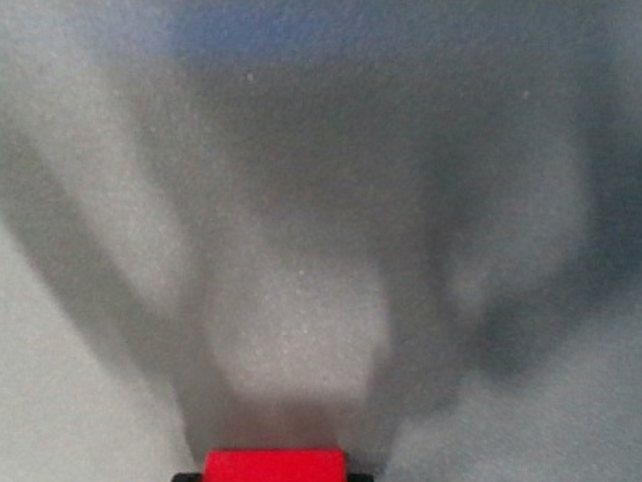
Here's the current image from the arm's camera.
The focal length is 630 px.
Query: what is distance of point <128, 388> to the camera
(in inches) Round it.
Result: 6 in
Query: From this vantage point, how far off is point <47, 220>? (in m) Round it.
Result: 0.12 m
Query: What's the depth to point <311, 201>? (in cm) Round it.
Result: 12 cm
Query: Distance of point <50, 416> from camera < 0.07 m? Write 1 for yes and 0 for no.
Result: 0
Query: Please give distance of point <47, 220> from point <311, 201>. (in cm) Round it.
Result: 5 cm
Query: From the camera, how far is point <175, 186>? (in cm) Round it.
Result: 12 cm
